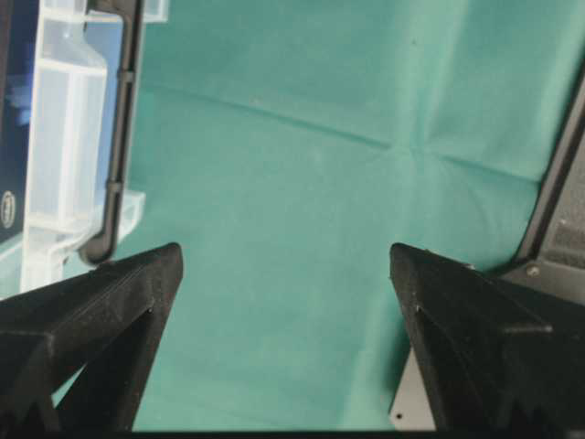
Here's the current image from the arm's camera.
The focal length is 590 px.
Could you estimate how far pixel (445, 380) is from the camera?
Options: 44 centimetres | 23 centimetres | 12 centimetres
Answer: 12 centimetres
From this vantage point, how far off is the case seen at (64, 137)?
Options: 25 centimetres | 90 centimetres | 13 centimetres | 48 centimetres
Answer: 25 centimetres
I want to know how far pixel (230, 211) is from the camera.
Options: 7 centimetres | 24 centimetres | 43 centimetres | 13 centimetres
Answer: 43 centimetres
